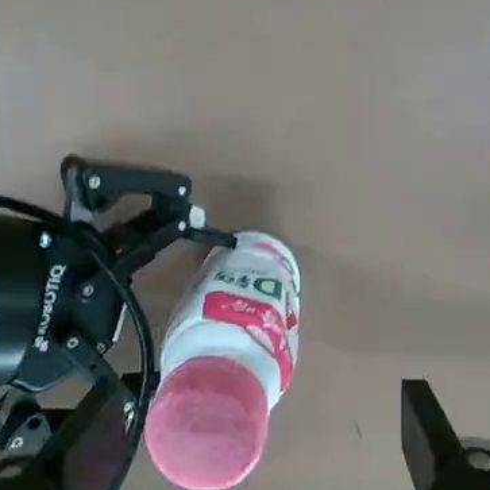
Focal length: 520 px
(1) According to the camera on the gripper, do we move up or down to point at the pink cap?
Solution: down
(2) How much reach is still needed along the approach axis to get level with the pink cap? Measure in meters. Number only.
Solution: 0.016
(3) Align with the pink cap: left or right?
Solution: left
